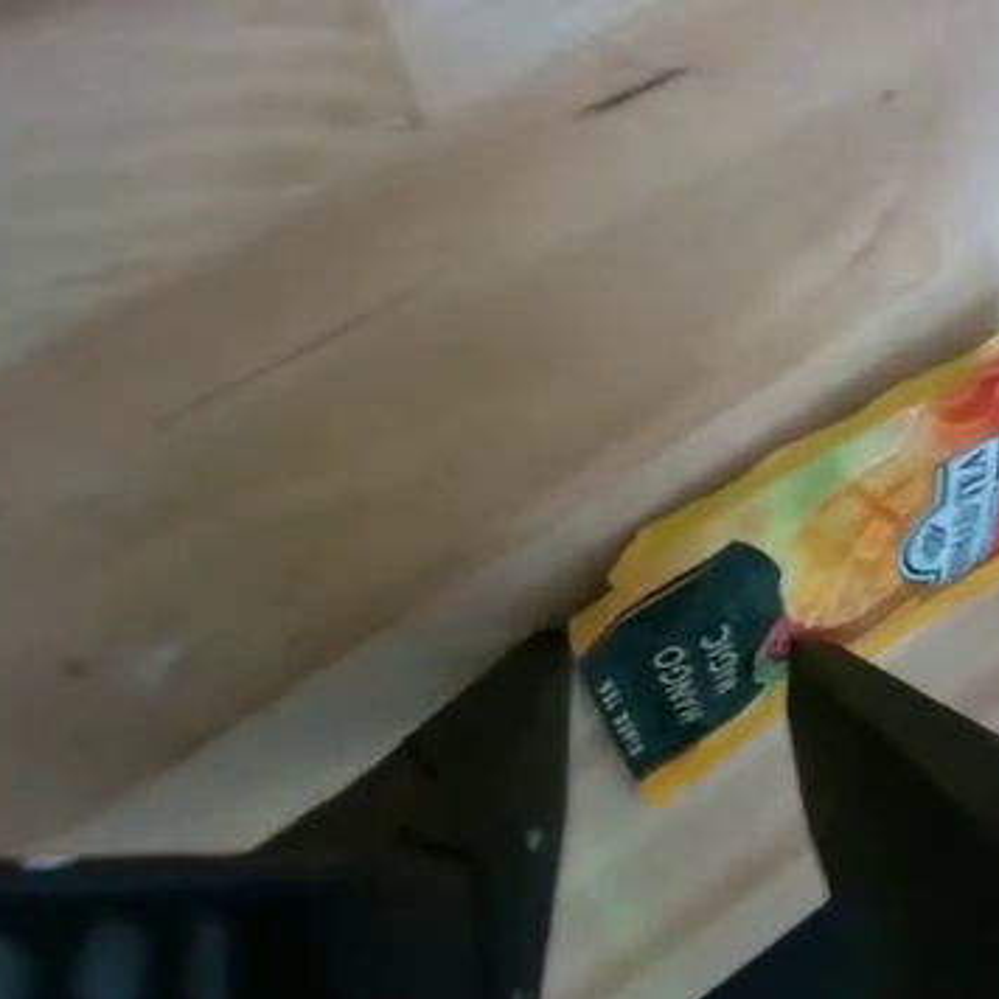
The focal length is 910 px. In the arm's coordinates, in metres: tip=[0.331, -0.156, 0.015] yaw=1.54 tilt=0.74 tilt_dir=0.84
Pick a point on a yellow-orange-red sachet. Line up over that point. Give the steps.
Yellow-orange-red sachet: at (848, 540)
Going straight down, the gripper lands at: (666, 650)
Gap right in the picture: about 0.027 m
Gap up in the picture: about 0.006 m
Picture right, in the arm's axes = (cos(yaw), sin(yaw)) = (cos(1.54), sin(1.54)) = (0.031, 1.000)
Picture up, in the arm's axes = (-sin(yaw), cos(yaw)) = (-1.000, 0.031)
Move = gap right * picture right + gap up * picture up = 0.027 * (0.031, 1.000) + 0.006 * (-1.000, 0.031) = (-0.005, 0.027) m
Goal = tip + move = (0.331, -0.156) + (-0.005, 0.027) = (0.326, -0.129) m
Distance to move = sqrt((-0.005)^2 + 0.027^2) = 0.027 m
Lined up already (within 0.02 m)? 0.027 >= 0.02, so no
